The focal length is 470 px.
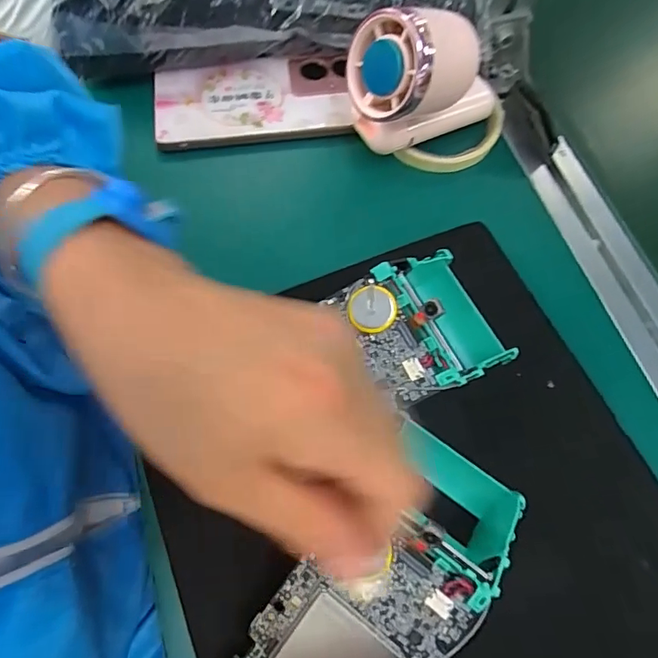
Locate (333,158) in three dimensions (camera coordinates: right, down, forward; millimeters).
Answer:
(1, -127, 344)

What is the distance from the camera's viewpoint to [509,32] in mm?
357

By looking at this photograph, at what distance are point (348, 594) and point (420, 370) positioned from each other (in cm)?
10.3

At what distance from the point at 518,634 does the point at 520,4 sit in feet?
1.32

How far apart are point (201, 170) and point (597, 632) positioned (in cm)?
35.6

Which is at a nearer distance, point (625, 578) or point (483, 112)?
point (625, 578)

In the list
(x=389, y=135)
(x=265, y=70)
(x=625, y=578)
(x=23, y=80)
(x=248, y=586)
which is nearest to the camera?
(x=23, y=80)

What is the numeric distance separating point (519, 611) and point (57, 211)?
29.2cm

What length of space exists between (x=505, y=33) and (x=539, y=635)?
15.13 inches

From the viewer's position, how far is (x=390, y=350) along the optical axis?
0.24 metres

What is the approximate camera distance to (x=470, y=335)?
0.899 feet

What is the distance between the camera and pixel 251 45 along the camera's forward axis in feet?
1.05

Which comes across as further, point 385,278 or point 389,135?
point 389,135

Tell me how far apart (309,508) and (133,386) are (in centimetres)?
6.4

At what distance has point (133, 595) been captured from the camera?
11.32 inches

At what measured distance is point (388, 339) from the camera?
0.24m

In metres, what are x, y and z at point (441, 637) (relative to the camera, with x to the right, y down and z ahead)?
(0.042, 0.123, 0.206)

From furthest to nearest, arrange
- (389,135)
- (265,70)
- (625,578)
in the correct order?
(265,70)
(389,135)
(625,578)

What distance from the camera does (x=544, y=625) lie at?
264 millimetres

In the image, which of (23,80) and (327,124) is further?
(327,124)

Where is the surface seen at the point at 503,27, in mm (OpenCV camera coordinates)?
(124, -222, 352)

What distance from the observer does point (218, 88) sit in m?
0.34

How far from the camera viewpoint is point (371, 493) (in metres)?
0.14
